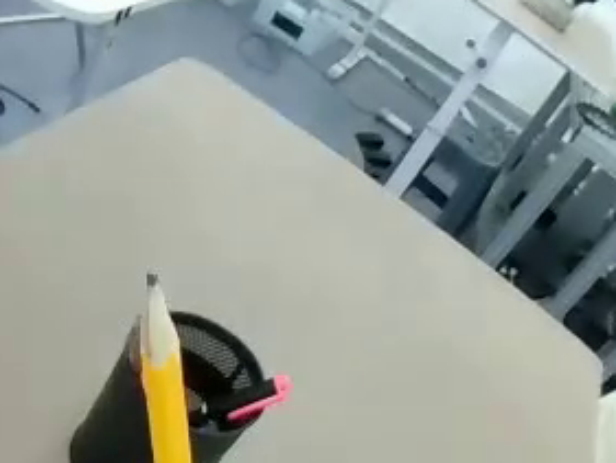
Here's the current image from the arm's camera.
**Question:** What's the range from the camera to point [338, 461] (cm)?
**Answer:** 56

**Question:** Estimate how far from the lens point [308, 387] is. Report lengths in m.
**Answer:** 0.60

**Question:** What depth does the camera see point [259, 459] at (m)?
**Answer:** 0.52

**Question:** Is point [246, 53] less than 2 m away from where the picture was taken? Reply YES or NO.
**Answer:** NO

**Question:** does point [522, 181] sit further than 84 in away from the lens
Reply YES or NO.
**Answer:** YES

